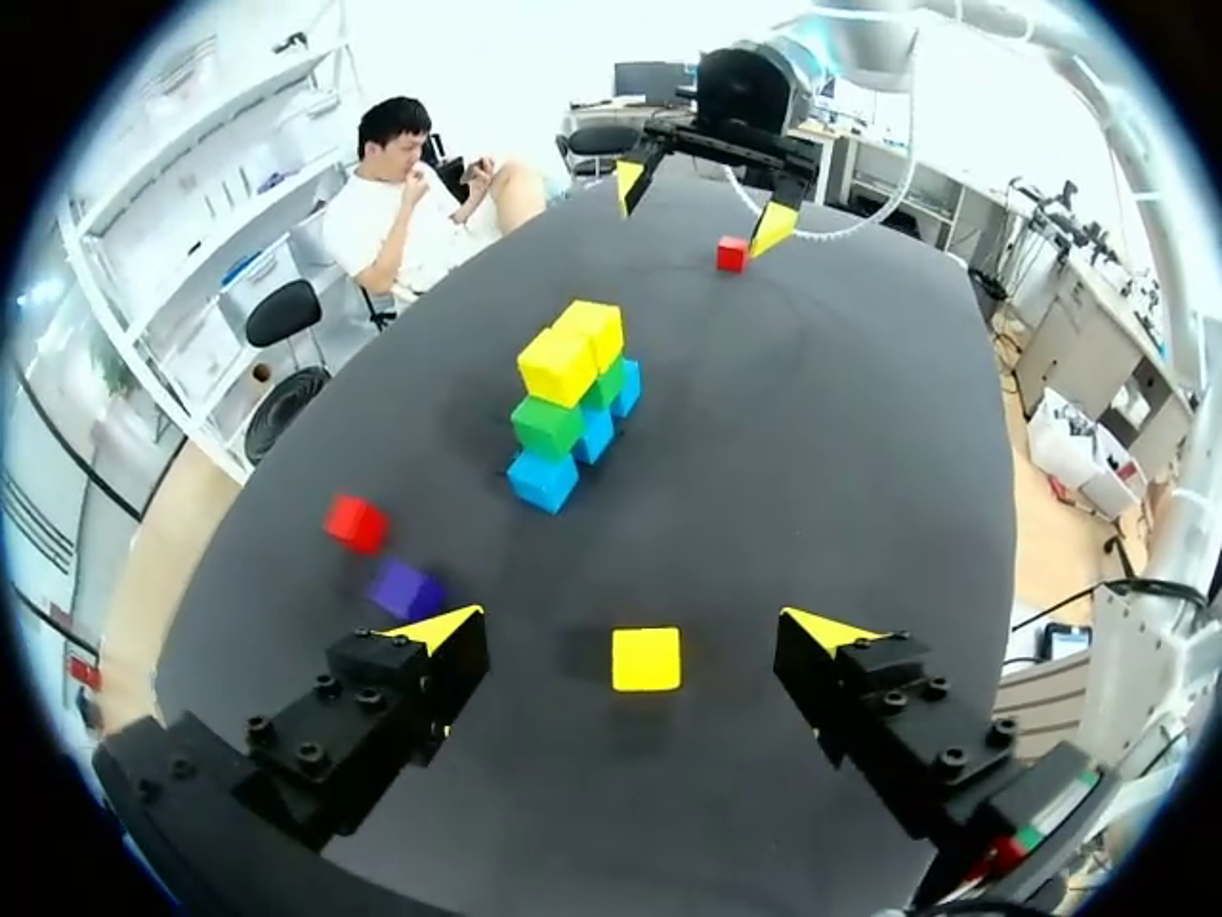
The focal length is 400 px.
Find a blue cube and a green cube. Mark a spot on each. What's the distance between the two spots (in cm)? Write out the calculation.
Blue cube: at (541, 482), depth ≈ 23.6 cm
Green cube: at (548, 428), depth ≈ 22.0 cm
Offset in the image plane ≈ 3.1 cm
Depth offset = 23.6 − 22.0 = 1.6 cm
Straight-line distance = √(offset in the image plane² + depth offset²) = √(3.1² + 1.6²) = 3.5 cm
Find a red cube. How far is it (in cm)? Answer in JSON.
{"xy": [358, 526], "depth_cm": 22.9}
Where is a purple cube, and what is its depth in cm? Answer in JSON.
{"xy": [413, 597], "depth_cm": 19.9}
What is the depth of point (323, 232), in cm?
79.8
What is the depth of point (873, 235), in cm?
47.8
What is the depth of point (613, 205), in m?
0.547
